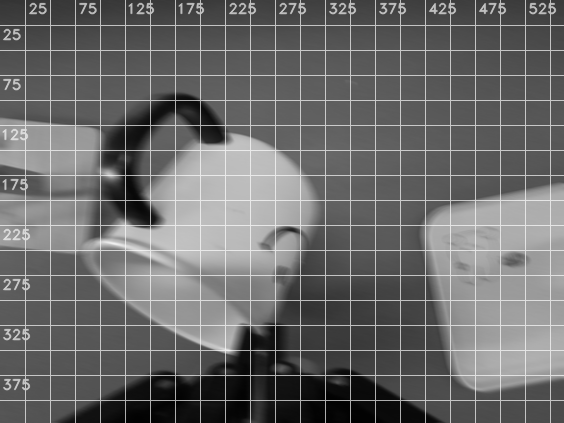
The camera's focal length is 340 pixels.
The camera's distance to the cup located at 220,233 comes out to 6 inches.
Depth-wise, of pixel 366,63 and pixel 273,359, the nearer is pixel 273,359.
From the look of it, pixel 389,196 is 16 inches from the camera.
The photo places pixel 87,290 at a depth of 17 inches.
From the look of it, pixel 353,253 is 16 inches from the camera.
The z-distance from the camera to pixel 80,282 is 17 inches.
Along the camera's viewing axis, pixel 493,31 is 16 inches out.
